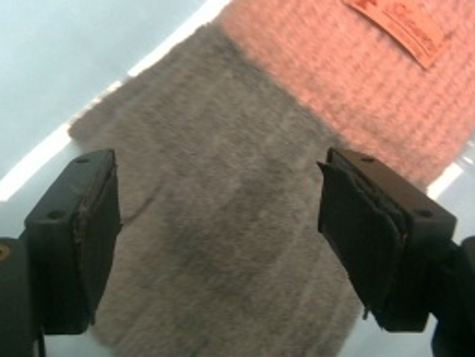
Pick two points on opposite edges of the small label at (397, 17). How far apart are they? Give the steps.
Real size ≈ 1.5 cm
Endpoints: (386, 32), (411, 2)
Apparent size = √((411 - 386)² + (32 - 2)²) = 39 px
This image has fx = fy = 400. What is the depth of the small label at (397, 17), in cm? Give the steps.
Distance from the camera = focal length · real size / apparent size = 400 · 1.5 / 39 = 15.4 cm
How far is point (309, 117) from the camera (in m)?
0.15
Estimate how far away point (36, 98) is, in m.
0.15
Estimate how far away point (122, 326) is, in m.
0.14
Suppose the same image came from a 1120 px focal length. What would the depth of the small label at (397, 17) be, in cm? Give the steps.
Distance from the camera = focal length · real size / apparent size = 1120 · 1.5 / 39 = 43.1 cm
